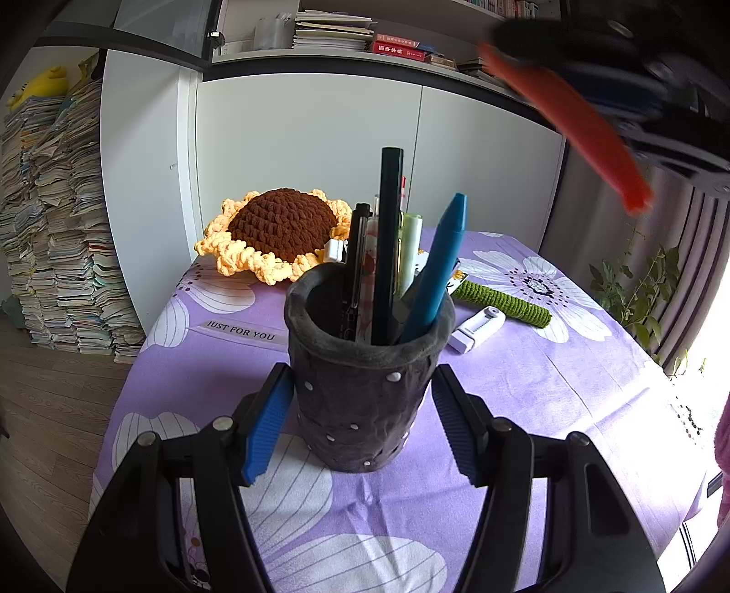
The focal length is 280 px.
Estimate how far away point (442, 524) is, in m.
0.111
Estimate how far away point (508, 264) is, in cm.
40.6
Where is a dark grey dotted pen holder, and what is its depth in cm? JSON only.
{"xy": [358, 394], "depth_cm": 9.7}
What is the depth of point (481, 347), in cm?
24.1
